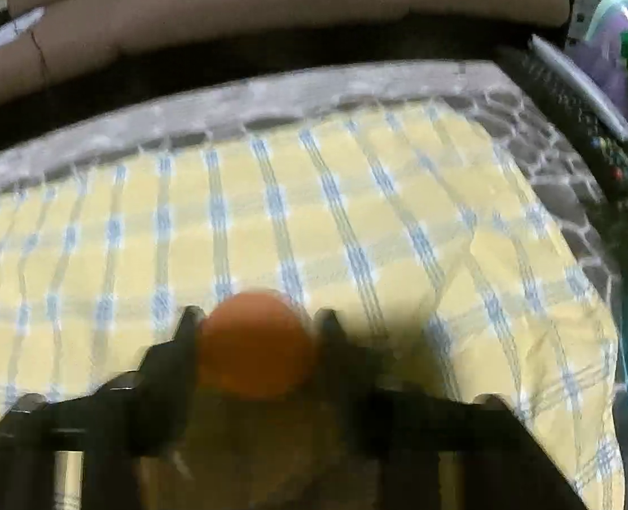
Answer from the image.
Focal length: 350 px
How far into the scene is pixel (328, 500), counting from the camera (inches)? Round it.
4 inches
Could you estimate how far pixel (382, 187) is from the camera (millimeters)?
171 millimeters
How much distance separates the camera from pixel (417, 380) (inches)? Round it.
5 inches
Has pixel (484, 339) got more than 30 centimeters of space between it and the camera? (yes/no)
No
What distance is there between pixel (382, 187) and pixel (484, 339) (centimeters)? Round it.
9 centimeters
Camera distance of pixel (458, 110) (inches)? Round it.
8 inches
